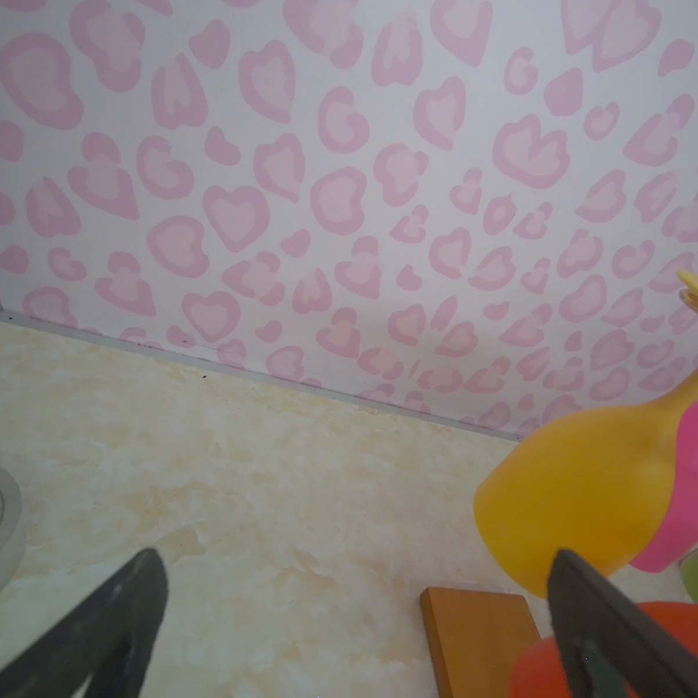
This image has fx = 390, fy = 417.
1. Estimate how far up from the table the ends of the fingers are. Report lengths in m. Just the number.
0.269
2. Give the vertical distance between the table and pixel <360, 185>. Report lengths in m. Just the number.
0.264
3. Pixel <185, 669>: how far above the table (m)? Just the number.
0.000
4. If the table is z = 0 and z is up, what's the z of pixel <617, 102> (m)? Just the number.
0.443
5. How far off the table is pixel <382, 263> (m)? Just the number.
0.189
